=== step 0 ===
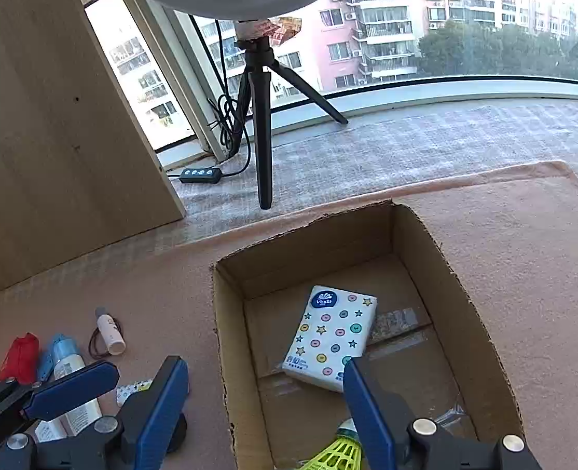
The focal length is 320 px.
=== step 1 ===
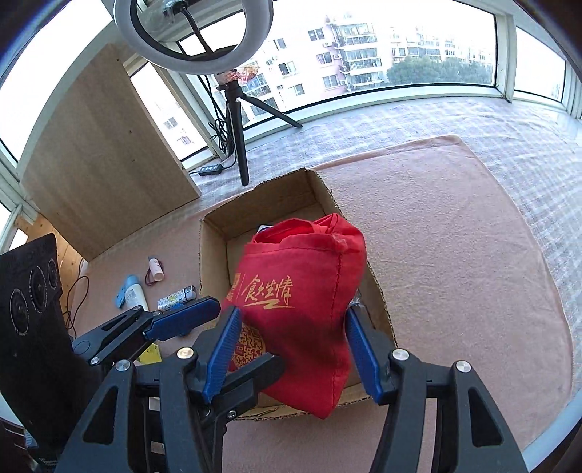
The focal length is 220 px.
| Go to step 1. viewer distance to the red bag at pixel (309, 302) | 10.2 centimetres |
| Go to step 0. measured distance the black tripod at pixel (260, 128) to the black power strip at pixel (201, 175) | 13.9 centimetres |
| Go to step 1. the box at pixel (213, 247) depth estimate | 29.0 centimetres |
